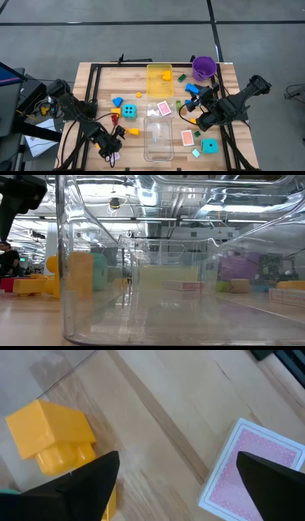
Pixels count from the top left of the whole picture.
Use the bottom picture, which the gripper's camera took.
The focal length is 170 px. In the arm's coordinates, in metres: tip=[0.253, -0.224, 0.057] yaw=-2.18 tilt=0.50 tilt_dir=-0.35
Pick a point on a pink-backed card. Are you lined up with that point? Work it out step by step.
Pink-backed card: pixel (235, 488)
Going straight down, the gripper lands at: (183, 456)
Error right in the image ≈ 0.046 m
Error up in the image ≈ -0.028 m
Image right, in the arm's axes = (cos(yaw), sin(yaw)) = (cos(-2.18), sin(-2.18)) = (-0.572, -0.820)
Image up, in the arm's axes = (-sin(yaw), cos(yaw)) = (0.820, -0.572)
Move = error right · image right + error up · image up = 0.046 · (-0.572, -0.820) + (-0.028) · (0.820, -0.572) = (-0.049, -0.022) m
Goal = tip + move = (0.253, -0.224) + (-0.049, -0.022) = (0.204, -0.246) m
Length of the move = √((-0.049)² + (-0.022)²) = 0.054 m
Lined up (within 0.02 m)? 0.054 ≥ 0.02, so no
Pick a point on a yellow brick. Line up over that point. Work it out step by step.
Yellow brick: pixel (51, 436)
Going straight down, the gripper lands at: (183, 456)
Error right in the image ≈ -0.098 m
Error up in the image ≈ 0.017 m
Image right, in the arm's axes = (cos(yaw), sin(yaw)) = (cos(-2.18), sin(-2.18)) = (-0.572, -0.820)
Image up, in the arm's axes = (-sin(yaw), cos(yaw)) = (0.820, -0.572)
Move = error right · image right + error up · image up = -0.098 · (-0.572, -0.820) + 0.017 · (0.820, -0.572) = (0.070, 0.071) m
Goal = tip + move = (0.253, -0.224) + (0.070, 0.071) = (0.323, -0.153) m
Length of the move = √(0.070² + 0.071²) = 0.100 m
Lined up before the move (within 0.02 m)? 0.100 ≥ 0.02, so no
